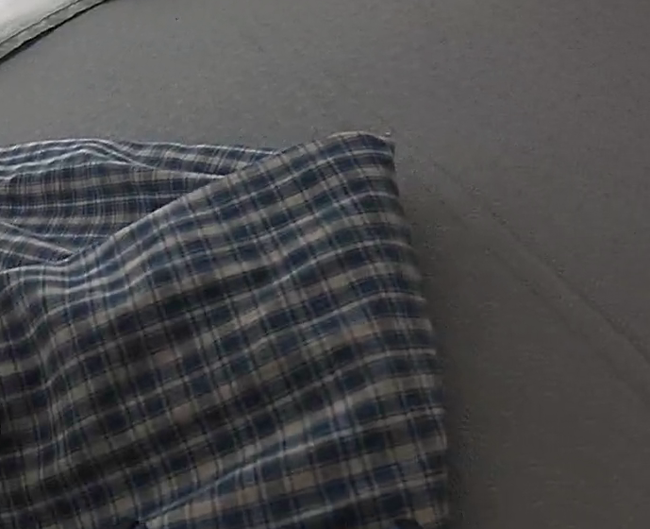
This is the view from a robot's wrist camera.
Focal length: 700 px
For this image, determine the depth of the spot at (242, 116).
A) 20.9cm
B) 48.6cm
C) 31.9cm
C)
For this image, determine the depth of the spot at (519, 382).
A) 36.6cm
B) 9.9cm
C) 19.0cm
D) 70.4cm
C)
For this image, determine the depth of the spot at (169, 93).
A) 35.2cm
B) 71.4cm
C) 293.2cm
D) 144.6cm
A)
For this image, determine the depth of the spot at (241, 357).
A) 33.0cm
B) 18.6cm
B)
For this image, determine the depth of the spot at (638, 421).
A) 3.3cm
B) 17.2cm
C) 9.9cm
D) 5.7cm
B)
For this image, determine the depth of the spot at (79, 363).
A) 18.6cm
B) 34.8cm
A)
